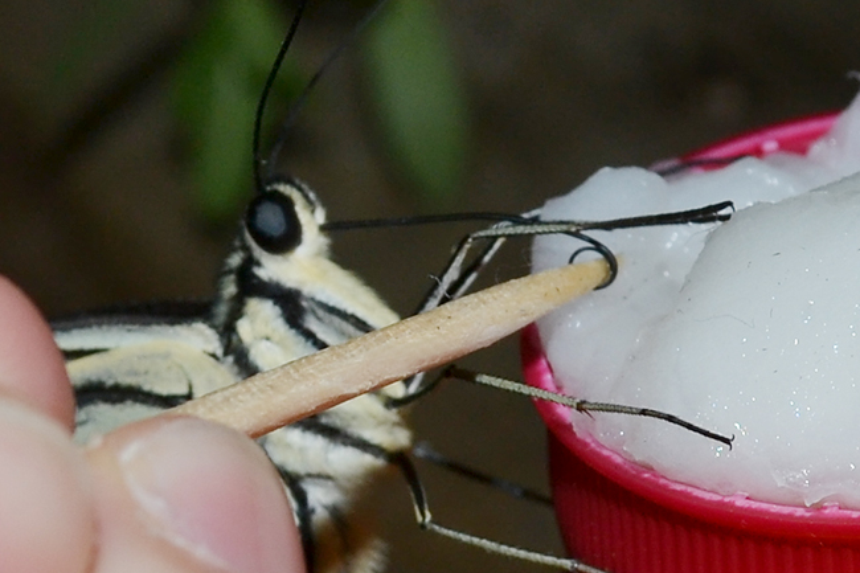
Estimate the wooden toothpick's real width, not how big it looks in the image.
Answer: About 0.2 cm.
